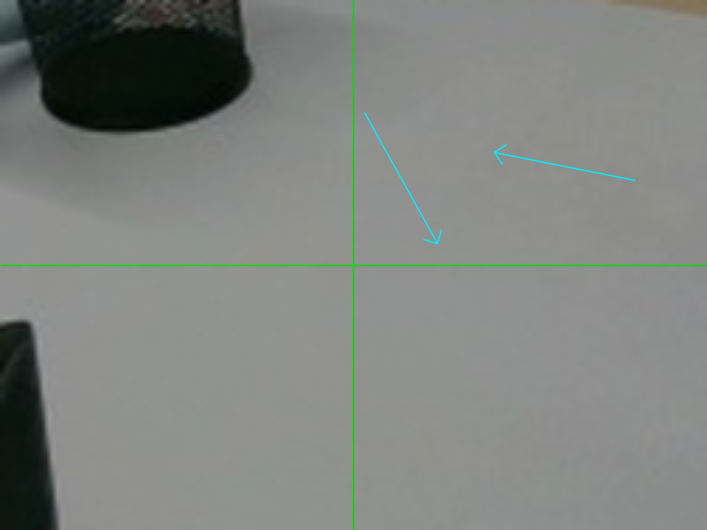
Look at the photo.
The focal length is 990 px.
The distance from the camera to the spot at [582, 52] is 41.0 centimeters.
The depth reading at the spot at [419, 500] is 22.9 centimeters.
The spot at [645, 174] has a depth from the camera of 33.4 centimeters.
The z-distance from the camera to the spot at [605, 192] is 32.5 centimeters.
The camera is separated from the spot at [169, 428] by 25.4 centimeters.
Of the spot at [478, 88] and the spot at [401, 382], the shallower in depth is the spot at [401, 382].
